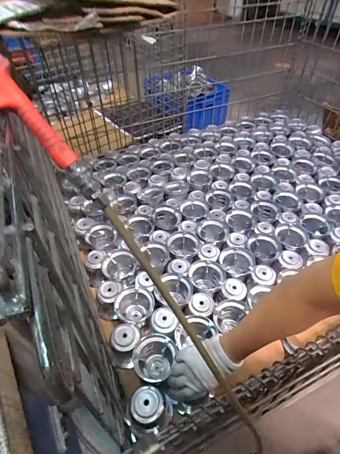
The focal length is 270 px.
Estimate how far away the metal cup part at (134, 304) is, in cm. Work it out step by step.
Edge pixels: (115, 300), (153, 311)
True size ≈ 9.7 cm
Size in pixels = √((153 − 115)² + (311 − 300)²) = 40 px
Depth = focal length × true size / size in pixels = 270 × 9.7 / 40 = 65.5 cm
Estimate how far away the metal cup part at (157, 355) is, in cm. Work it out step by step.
Edge pixels: (155, 333), (155, 383)
True size ≈ 11.0 cm
Size in pixels = 383 − 333 = 50 px
Depth = focal length × true size / size in pixels = 270 × 11.0 / 50 = 59.4 cm
